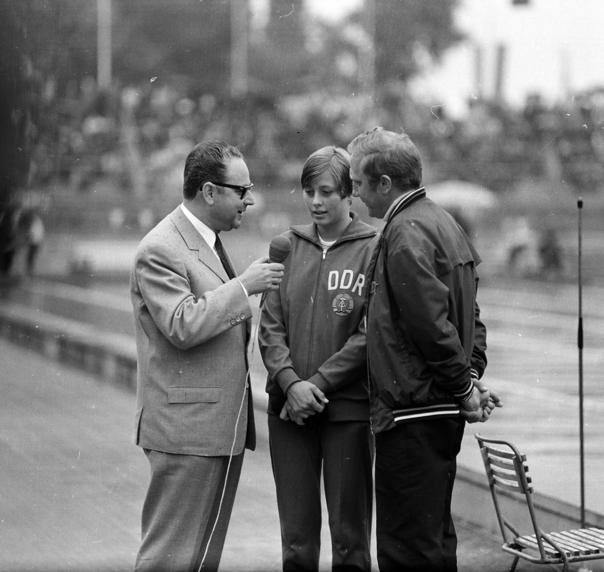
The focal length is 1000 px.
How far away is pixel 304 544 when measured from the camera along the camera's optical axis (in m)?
3.58

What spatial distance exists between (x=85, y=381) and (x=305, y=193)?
7.50 metres

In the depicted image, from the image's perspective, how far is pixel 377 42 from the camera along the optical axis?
9.16m

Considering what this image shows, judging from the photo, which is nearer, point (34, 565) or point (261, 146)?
point (34, 565)

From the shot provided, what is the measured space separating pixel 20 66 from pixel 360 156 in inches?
97.0

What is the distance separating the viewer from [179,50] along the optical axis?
588 inches

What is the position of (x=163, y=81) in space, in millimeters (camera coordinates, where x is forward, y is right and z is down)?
(27938, -3859, -5707)

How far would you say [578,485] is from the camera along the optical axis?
500 cm

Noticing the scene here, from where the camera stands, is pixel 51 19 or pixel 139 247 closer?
pixel 139 247

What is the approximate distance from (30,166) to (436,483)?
7.07 m

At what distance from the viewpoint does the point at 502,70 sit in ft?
36.7

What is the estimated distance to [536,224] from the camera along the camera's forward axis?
26.6m

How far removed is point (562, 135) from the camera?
1941cm

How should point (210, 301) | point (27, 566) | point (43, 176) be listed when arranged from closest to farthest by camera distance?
point (210, 301), point (27, 566), point (43, 176)

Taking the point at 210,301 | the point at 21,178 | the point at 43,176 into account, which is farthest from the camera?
the point at 43,176

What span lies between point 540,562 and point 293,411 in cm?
120

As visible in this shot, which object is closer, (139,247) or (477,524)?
(139,247)

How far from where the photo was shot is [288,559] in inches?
142

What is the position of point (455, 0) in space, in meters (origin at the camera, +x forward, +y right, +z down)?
(22.14, 3.38, -6.31)

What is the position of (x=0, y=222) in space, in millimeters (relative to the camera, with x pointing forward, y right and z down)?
(12062, -3630, -759)

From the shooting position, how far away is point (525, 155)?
2547 cm

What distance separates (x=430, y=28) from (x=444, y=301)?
45.6ft

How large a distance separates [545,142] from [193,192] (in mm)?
23044
